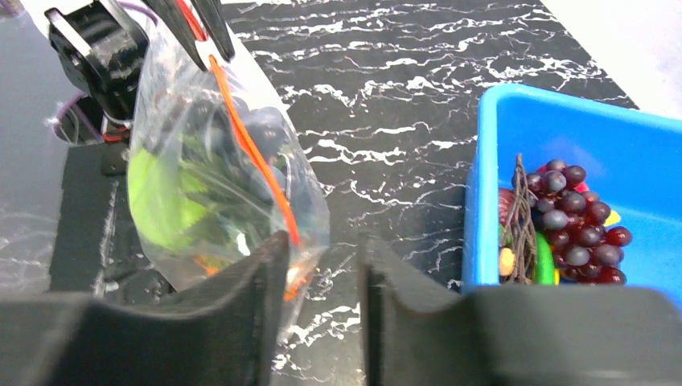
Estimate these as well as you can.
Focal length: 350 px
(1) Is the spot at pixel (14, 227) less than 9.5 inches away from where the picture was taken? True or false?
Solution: False
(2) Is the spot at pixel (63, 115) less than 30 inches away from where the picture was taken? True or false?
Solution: True
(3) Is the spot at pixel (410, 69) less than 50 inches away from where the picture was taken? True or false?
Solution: True
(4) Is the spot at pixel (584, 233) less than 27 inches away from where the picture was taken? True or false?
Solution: True
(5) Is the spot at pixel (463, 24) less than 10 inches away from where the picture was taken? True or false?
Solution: False
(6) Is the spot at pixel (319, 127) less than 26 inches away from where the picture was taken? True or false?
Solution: True
